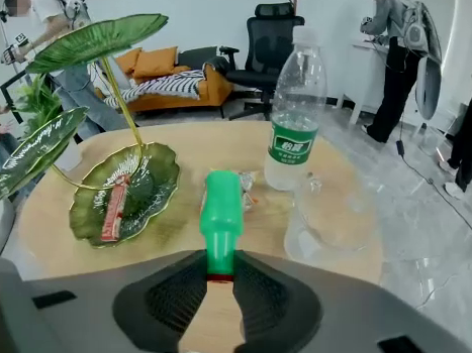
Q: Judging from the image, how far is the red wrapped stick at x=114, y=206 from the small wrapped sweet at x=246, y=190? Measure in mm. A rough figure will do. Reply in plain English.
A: They're about 207 mm apart.
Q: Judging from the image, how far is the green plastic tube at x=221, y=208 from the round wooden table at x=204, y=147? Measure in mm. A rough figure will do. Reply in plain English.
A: They're about 274 mm apart.
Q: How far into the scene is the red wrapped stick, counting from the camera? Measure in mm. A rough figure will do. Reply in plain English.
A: Depth: 212 mm.
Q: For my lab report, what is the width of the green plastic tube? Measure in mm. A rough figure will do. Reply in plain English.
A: It's about 34 mm across.
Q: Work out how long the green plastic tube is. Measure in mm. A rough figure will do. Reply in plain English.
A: Estimated 90 mm.
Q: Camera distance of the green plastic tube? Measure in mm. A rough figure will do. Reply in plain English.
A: Maybe 120 mm.
